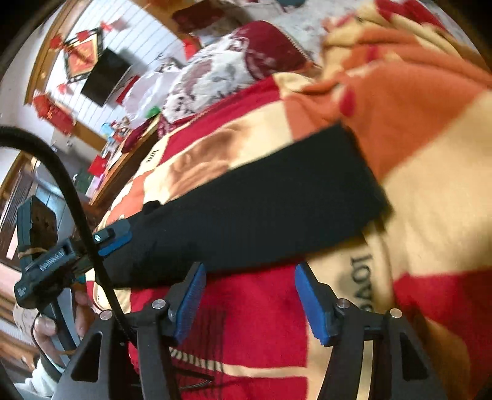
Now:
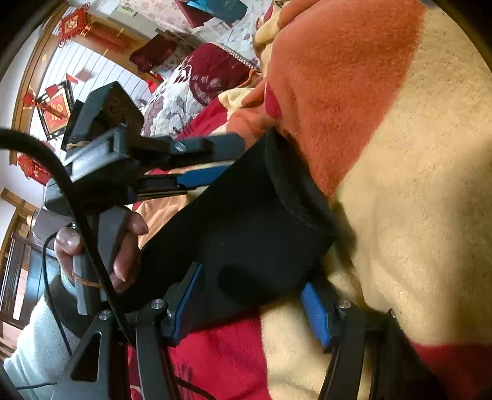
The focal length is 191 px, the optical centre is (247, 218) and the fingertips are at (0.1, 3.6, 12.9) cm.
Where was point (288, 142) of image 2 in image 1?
[350, 136]
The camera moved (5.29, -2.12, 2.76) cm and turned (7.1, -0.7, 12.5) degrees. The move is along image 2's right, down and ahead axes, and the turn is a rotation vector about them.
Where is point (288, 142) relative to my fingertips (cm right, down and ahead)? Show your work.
Same point in image 1: (350, 136)
Lens distortion: too large to triangulate
Estimated depth ≈ 12.4 cm
Right of the camera ≈ 2.9 cm
Down from the camera ≈ -5.3 cm
Offset = (right, down, depth) − fingertips = (2.9, -5.3, 12.4) − (0.1, 3.6, 12.9) = (2.8, -8.9, -0.5) cm
Would the fingertips close on that exact spot? no
